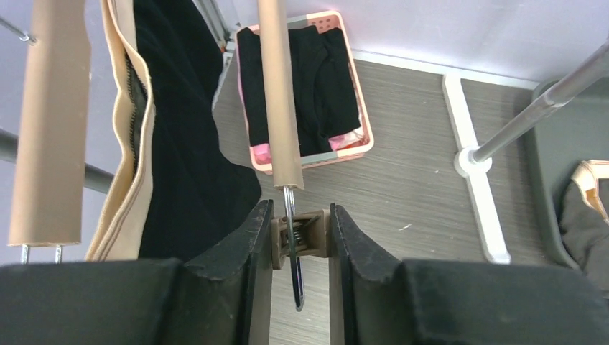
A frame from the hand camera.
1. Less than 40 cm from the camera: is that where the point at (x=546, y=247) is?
no
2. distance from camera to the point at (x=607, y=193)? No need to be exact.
~55 cm
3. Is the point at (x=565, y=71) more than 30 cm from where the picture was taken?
yes
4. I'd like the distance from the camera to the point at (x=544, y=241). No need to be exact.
~53 cm
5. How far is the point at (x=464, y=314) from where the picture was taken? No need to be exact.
~3 cm
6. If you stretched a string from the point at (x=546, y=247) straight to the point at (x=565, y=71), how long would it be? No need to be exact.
~35 cm
